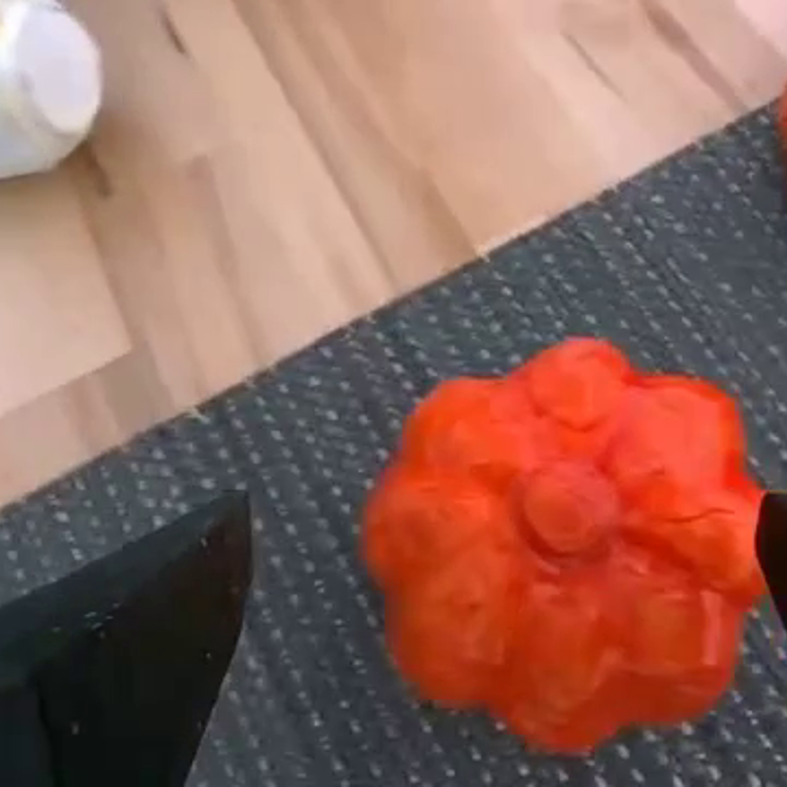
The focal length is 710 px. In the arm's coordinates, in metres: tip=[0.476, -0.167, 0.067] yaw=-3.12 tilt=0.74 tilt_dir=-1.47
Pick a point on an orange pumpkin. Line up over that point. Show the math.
Orange pumpkin: pixel (565, 536)
Spot straight below the gripper: (518, 530)
Gap right in the picture ≈ 0.008 m
Gap up in the picture ≈ -0.001 m
Picture right, in the arm's axes = (cos(yaw), sin(yaw)) = (cos(-3.12), sin(-3.12)) = (-1.000, -0.022)
Picture up, in the arm's axes = (-sin(yaw), cos(yaw)) = (0.022, -1.000)
Move = gap right × picture right + gap up × picture up = 0.008 × (-1.000, -0.022) + (-0.001) × (0.022, -1.000) = (-0.008, 0.001) m
Goal = tip + move = (0.476, -0.167) + (-0.008, 0.001) = (0.468, -0.166) m
Length of the move = √((-0.008)² + 0.001²) = 0.008 m
Lined up already (within 0.02 m)? 0.008 < 0.02, so yes
